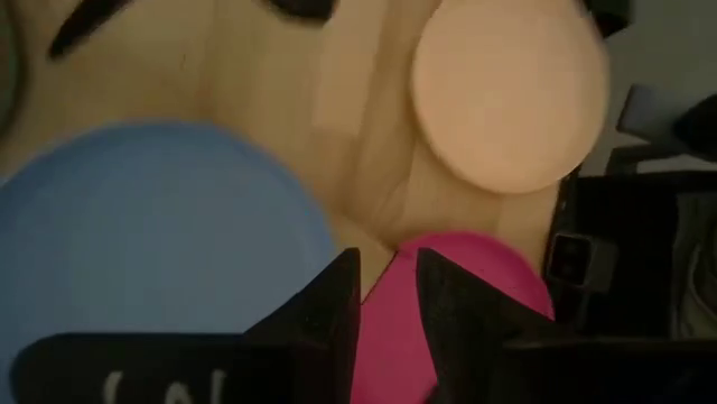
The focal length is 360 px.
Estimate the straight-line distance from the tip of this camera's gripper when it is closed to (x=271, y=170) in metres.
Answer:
0.164

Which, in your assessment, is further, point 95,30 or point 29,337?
point 95,30

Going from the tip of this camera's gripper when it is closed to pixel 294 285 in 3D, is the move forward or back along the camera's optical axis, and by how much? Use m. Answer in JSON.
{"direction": "forward", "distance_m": 0.147}

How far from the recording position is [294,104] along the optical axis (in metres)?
0.294

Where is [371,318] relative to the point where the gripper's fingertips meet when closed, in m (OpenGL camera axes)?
(-0.002, -0.077, -0.203)

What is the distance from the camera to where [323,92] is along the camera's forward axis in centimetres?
29.9

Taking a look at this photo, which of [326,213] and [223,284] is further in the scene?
[326,213]

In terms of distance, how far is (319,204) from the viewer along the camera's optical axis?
30.2 cm

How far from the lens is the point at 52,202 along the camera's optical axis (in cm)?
22.0

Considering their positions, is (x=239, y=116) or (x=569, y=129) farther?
(x=569, y=129)

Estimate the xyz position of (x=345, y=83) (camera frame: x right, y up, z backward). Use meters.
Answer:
(-0.013, 0.102, -0.302)

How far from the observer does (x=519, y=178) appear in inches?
12.91

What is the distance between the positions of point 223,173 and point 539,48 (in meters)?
0.301

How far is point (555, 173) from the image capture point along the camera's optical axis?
1.091 feet

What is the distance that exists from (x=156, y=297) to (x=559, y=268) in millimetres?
330

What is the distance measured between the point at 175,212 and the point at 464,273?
214 mm

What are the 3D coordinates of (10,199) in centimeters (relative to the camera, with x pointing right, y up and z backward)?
(-20.5, 0.4, -20.9)

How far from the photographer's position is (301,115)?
0.295 m

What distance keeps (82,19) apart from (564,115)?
403 millimetres

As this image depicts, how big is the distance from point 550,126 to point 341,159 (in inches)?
7.89

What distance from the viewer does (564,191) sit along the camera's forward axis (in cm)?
35.1

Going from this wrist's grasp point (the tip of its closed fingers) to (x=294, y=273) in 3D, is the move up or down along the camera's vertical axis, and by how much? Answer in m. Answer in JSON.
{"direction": "down", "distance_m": 0.028}

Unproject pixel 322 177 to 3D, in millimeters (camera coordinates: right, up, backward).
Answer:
(-33, 23, -301)

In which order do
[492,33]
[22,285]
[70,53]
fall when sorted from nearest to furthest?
[22,285] → [70,53] → [492,33]

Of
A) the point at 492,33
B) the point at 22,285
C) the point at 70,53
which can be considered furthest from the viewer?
the point at 492,33

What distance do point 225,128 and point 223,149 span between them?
0.049 meters

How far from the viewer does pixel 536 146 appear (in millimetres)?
334
